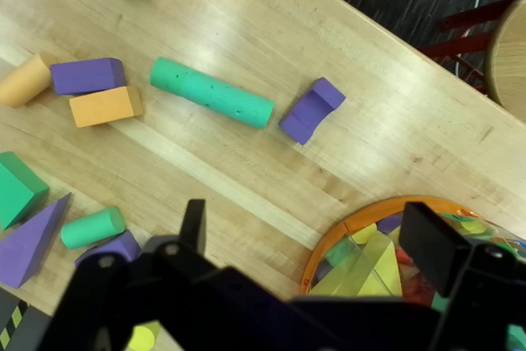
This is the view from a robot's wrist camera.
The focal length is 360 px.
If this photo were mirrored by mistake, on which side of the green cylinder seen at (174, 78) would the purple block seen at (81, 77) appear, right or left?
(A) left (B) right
(B) right
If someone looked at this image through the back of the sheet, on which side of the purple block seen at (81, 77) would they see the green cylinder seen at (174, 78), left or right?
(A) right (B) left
(B) left
